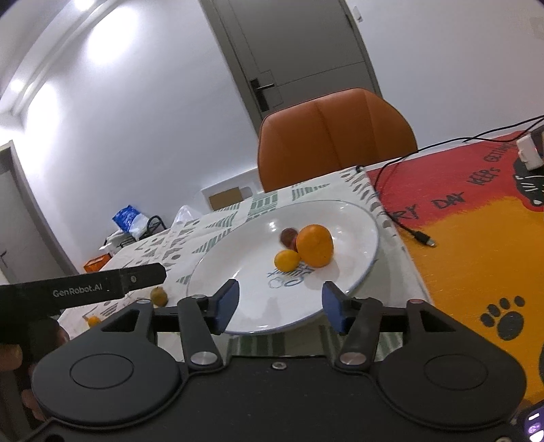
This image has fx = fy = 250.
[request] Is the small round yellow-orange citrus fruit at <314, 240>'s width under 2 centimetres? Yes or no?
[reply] No.
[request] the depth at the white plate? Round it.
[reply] That's 24 centimetres.
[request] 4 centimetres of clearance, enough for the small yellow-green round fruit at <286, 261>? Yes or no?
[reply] Yes.
